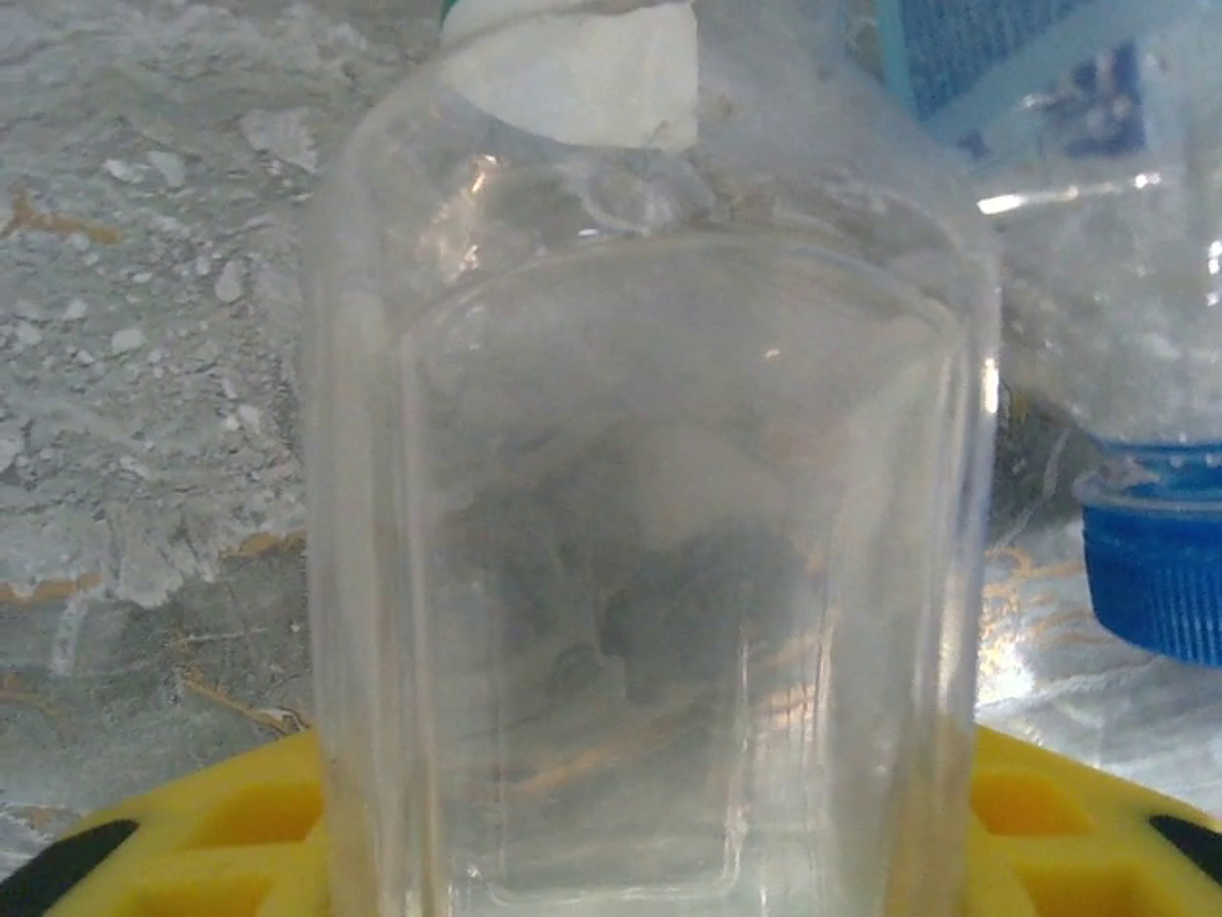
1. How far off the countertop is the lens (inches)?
4.3 inches
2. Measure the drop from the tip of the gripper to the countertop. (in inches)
0.8 inches
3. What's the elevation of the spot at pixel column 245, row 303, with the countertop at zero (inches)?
0.0 inches
